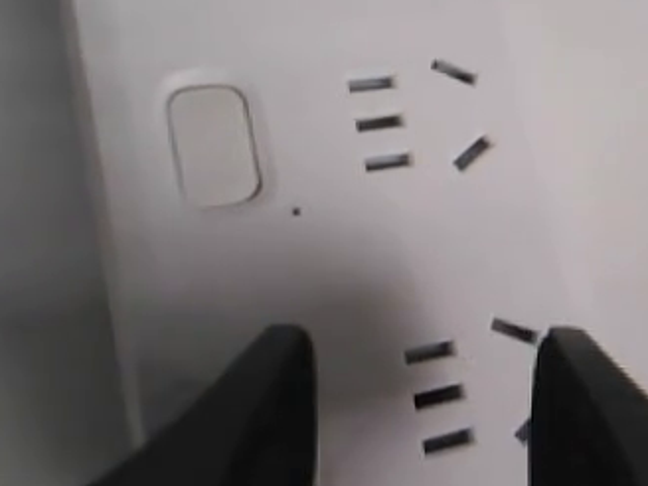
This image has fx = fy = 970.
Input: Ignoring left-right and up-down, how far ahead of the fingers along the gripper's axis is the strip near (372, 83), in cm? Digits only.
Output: 4.9
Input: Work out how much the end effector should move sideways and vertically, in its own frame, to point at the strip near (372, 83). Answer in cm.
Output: 0.8 left, 3.3 up
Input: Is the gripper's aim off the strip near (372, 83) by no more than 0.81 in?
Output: No.
